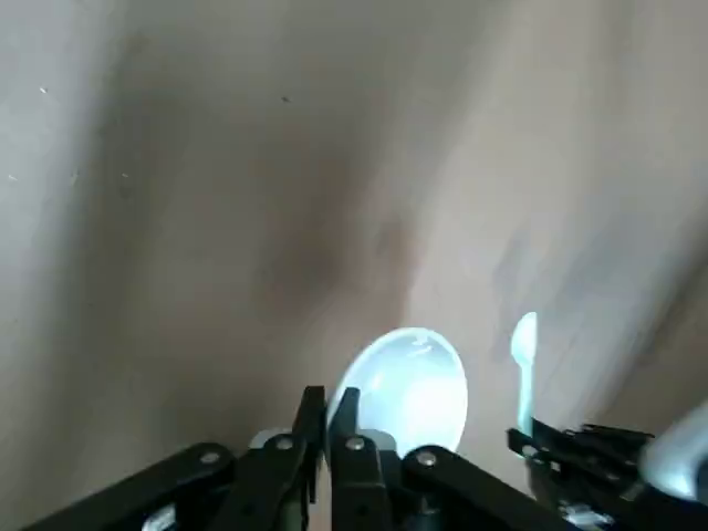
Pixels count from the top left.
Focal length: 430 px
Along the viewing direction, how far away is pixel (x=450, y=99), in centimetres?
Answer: Somewhere near 39.6 centimetres.
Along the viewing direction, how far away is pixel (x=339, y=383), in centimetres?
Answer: Somewhere near 14.5 centimetres.
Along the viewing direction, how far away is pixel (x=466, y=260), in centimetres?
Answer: Somewhere near 48.0 centimetres.
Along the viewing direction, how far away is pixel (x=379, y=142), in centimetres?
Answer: Somewhere near 38.7 centimetres.
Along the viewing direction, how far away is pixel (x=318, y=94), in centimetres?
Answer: Somewhere near 35.2 centimetres.
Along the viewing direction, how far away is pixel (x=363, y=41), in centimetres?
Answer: Somewhere near 34.8 centimetres.
